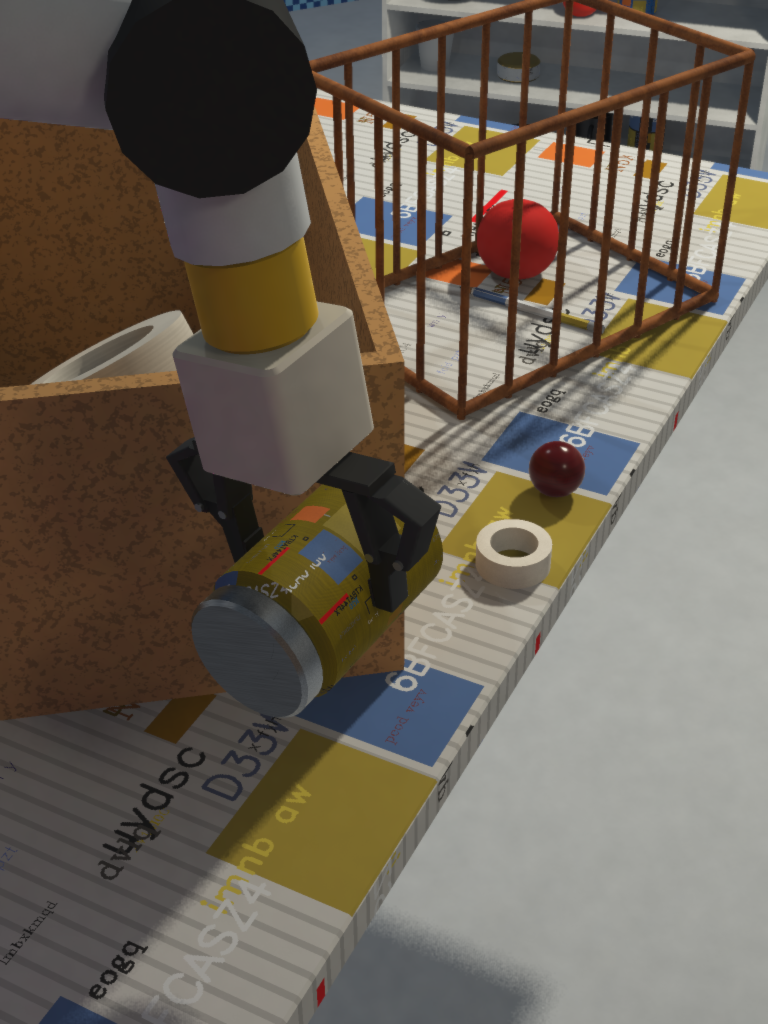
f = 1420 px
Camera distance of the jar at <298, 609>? Looks like 61.7 centimetres.
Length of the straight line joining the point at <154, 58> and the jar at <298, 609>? Close to 24.2 centimetres.
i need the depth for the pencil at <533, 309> About 120.9 centimetres from the camera.
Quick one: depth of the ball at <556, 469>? It's roughly 98.0 centimetres from the lens.
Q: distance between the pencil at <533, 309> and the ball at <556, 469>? About 27.1 centimetres, straight-line.
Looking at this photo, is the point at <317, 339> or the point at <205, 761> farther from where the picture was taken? the point at <205, 761>
